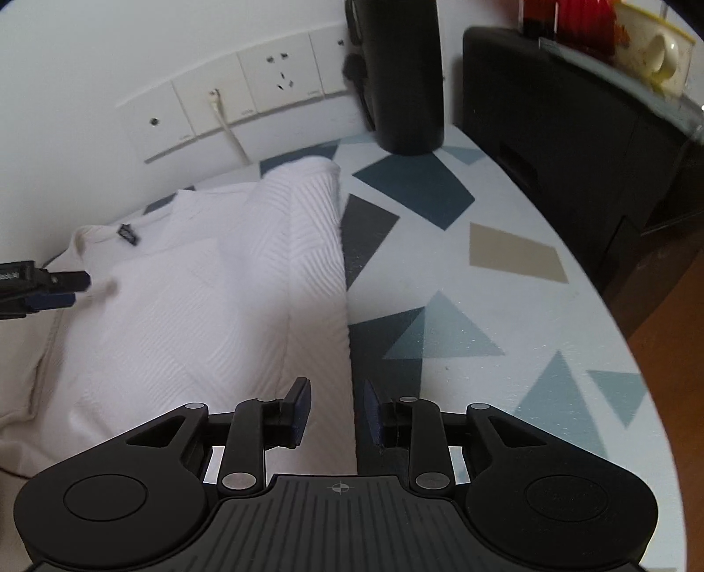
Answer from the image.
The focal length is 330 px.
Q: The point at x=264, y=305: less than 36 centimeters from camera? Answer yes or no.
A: Yes.
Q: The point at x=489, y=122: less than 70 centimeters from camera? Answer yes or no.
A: Yes.
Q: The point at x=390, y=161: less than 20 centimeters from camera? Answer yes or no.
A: No.
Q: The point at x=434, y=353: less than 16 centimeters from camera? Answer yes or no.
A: No.
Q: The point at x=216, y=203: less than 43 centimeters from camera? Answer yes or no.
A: Yes.
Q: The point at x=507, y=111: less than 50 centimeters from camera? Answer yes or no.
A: Yes.
